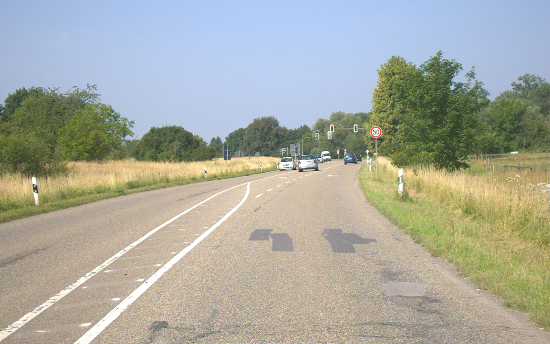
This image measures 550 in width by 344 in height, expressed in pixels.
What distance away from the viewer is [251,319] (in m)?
9.18

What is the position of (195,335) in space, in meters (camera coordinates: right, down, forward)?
(-0.66, 1.42, 8.41)

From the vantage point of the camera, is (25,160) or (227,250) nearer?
(227,250)

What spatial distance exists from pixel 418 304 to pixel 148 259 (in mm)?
5261

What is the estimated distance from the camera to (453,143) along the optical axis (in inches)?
1868

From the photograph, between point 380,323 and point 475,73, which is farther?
point 475,73

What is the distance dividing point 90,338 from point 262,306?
2287mm

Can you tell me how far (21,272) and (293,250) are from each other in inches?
182

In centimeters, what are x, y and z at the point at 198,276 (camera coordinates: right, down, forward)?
(-94, 134, 1233)

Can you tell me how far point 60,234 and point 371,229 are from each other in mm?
6203

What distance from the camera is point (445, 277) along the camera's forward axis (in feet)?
41.3

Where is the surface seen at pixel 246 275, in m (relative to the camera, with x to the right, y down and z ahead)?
(-0.34, 1.34, 12.38)

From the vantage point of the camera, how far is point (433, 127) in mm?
47539

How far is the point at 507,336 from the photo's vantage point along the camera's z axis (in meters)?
8.44

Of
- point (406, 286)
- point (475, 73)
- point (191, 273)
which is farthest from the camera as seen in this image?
point (475, 73)

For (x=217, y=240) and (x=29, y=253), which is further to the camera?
(x=217, y=240)

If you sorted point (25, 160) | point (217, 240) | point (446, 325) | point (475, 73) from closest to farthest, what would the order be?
point (446, 325) → point (217, 240) → point (475, 73) → point (25, 160)

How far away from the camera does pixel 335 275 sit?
1245cm

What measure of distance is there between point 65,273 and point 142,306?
3072 mm

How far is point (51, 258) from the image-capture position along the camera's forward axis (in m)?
14.5

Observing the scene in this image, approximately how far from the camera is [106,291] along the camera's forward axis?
436 inches

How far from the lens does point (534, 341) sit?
8137mm

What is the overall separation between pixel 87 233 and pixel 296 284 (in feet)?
28.2
